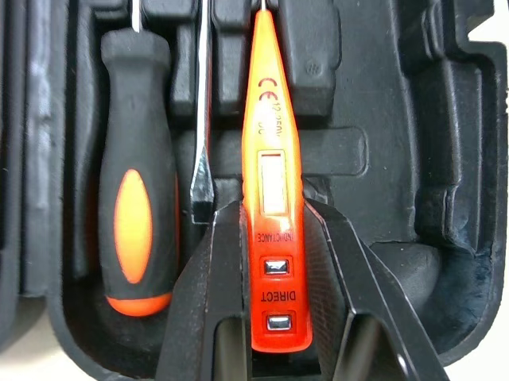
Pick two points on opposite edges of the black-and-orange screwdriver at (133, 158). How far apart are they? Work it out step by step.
True size ≈ 2.3 cm
Opposite edges: (102, 158), (173, 158)
Size in pixels = 173 − 102 = 71 px
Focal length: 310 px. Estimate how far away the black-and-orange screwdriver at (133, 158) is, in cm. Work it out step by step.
Depth = focal length × true size ÷ size in pixels = 310 × 2.3 ÷ 71 = 10.0 cm
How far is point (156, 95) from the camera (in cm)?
10.4
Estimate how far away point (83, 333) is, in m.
0.10
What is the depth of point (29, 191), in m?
0.10
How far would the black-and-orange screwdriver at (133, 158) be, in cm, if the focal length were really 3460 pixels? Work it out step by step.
Depth = focal length × true size ÷ size in pixels = 3460 × 2.3 ÷ 71 = 112.1 cm
